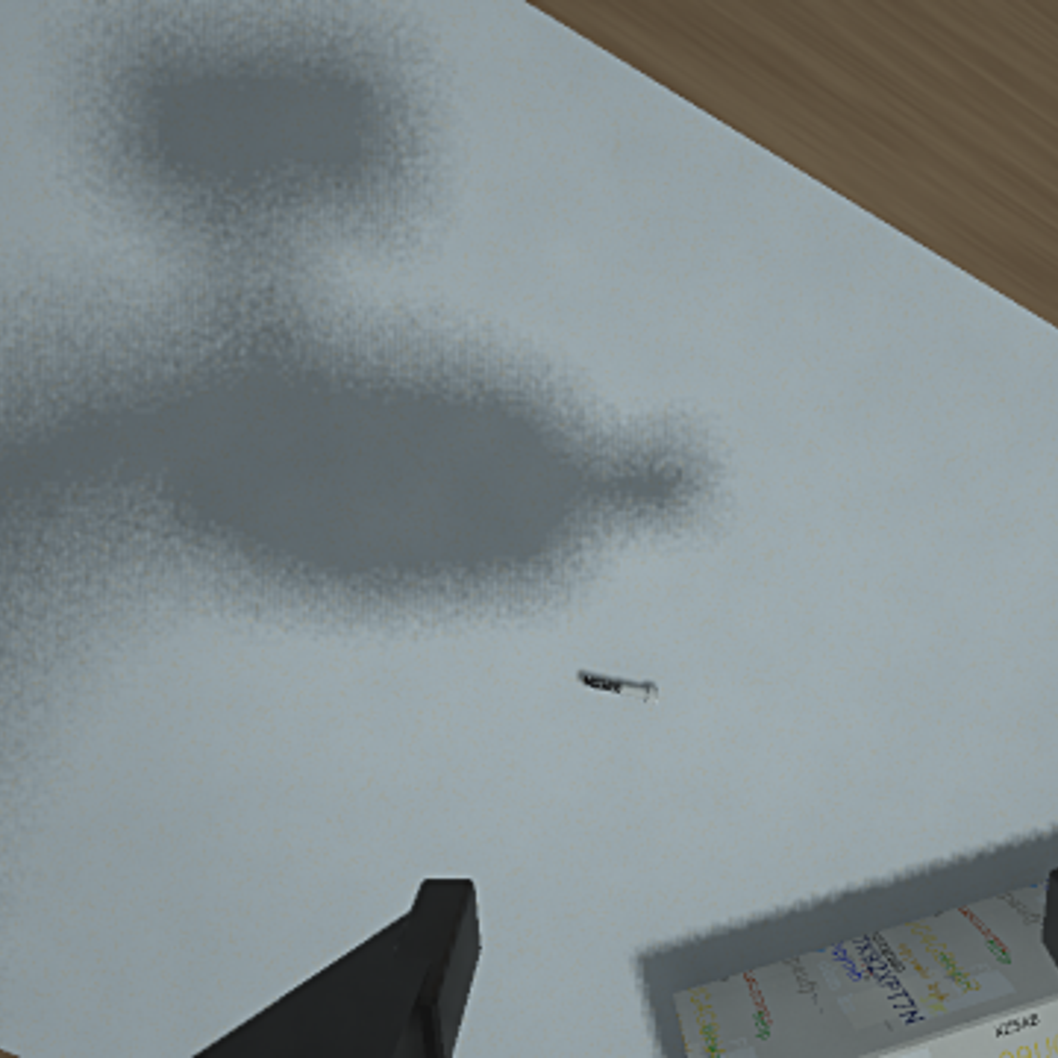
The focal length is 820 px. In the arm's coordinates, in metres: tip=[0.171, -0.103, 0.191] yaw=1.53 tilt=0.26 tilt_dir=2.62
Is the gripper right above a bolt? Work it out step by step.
Bolt: pixel (624, 689)
Where the gripper would land: (645, 674)
Gap right in the picture ≈ -0.006 m
Gap up in the picture ≈ -0.003 m
Picture right, in the arm's axes = (cos(yaw), sin(yaw)) = (cos(1.53), sin(1.53)) = (0.041, 0.999)
Picture up, in the arm's axes = (-sin(yaw), cos(yaw)) = (-0.999, 0.041)
Move = gap right × picture right + gap up × picture up = -0.006 × (0.041, 0.999) + (-0.003) × (-0.999, 0.041) = (0.003, -0.006) m
Target = tip + move = (0.171, -0.103) + (0.003, -0.006) = (0.174, -0.109) m
Length of the move = √(0.003² + (-0.006)²) = 0.007 m
Lined up (within 0.02 m)? 0.007 < 0.02, so yes
